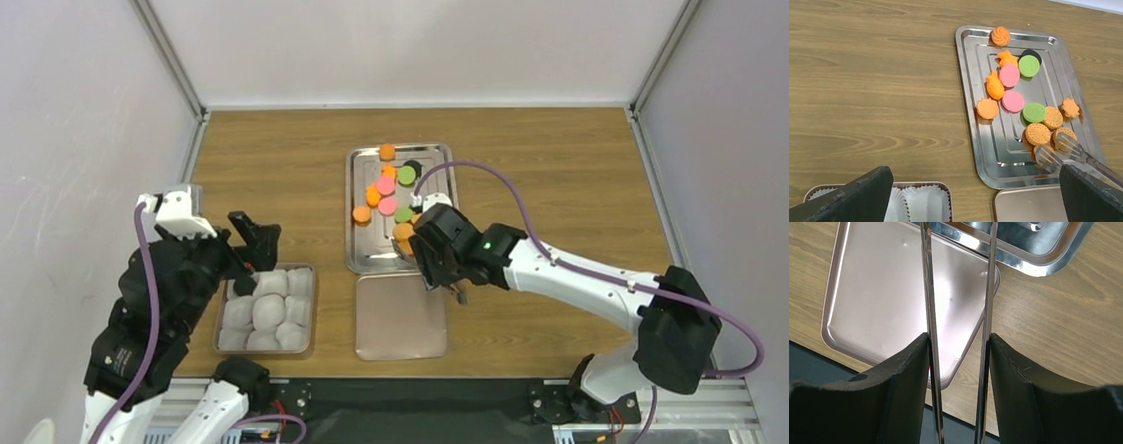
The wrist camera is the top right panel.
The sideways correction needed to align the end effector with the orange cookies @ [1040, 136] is 113 mm to the right.
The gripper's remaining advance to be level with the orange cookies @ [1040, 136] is 256 mm.
